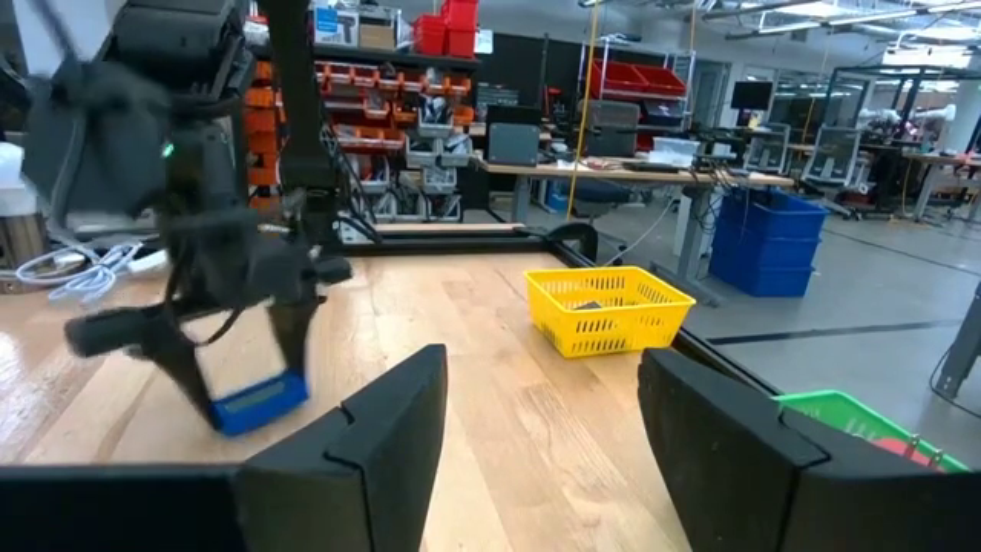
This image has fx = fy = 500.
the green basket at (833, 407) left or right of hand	right
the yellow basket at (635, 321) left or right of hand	right
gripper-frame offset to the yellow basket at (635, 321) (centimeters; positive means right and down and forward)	(12.8, 15.3, 34.4)
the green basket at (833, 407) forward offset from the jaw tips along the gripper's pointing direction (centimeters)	19.4
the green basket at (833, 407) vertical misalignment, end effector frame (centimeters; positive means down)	14.9
